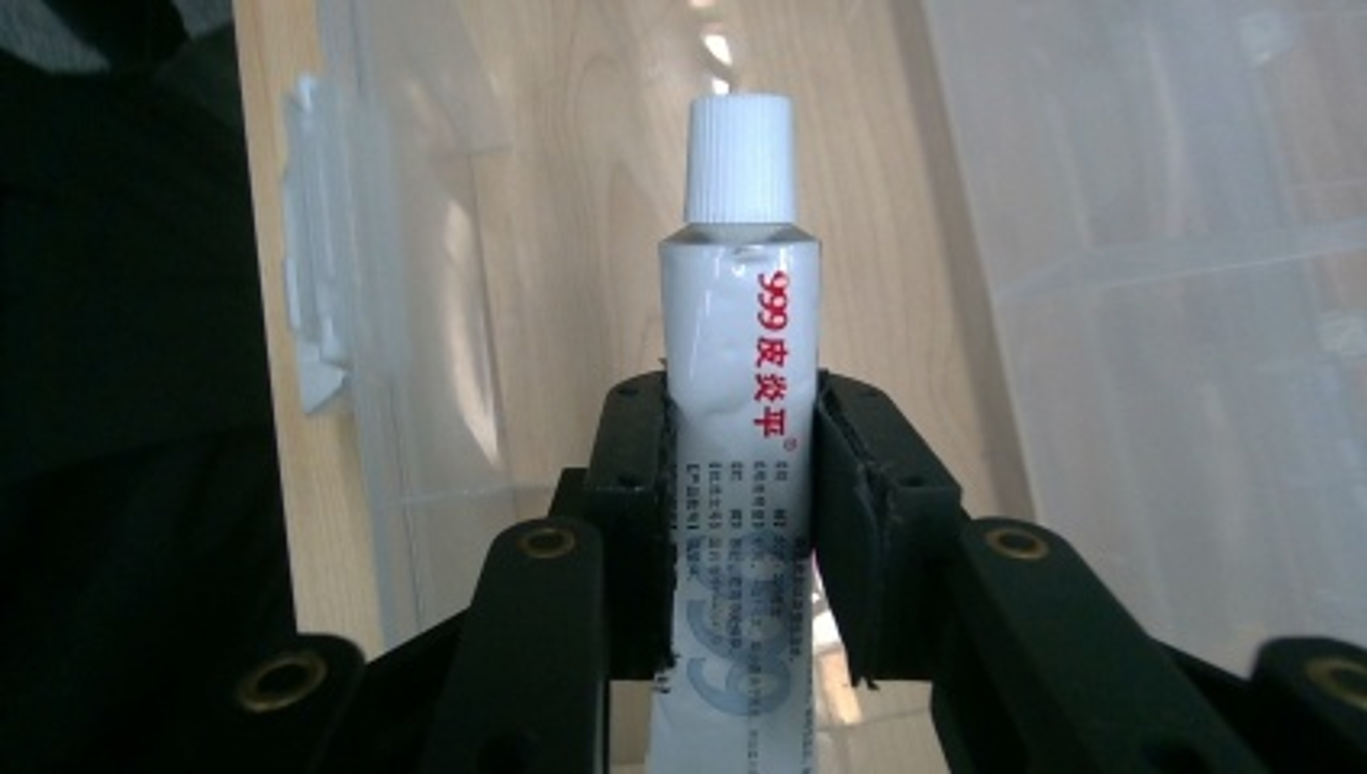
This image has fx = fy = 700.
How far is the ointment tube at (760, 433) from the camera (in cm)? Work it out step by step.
Real span ≈ 1.8 cm
Edge pixels: (674, 433), (810, 434)
Span in the image = √((810 − 674)² + (434 − 433)²) = 136 px
Depth = focal length × real span / span in the image = 700 × 1.8 / 136 = 9.3 cm
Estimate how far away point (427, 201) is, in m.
0.240
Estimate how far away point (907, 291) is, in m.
0.244
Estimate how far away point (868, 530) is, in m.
0.076
